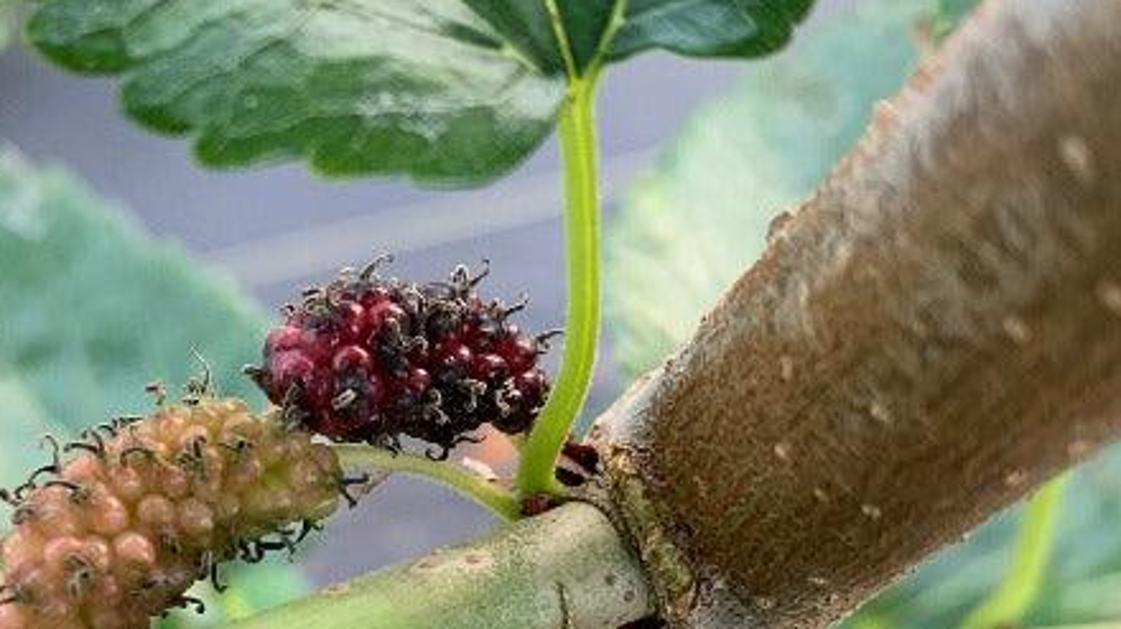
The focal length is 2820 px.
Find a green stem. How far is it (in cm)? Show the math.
Position in the image: (574, 294)
Edge pixels: (554, 487), (594, 75)
Span in the image = sqrt((594 - 554)^2 + (487 - 75)^2) = 414 px
Actual span ≈ 2.3 cm
Distance = focal length * actual span / span in the image = 2820 * 2.3 / 414 = 15.7 cm
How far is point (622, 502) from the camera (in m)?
0.159
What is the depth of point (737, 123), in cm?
24.7
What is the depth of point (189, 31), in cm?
15.9
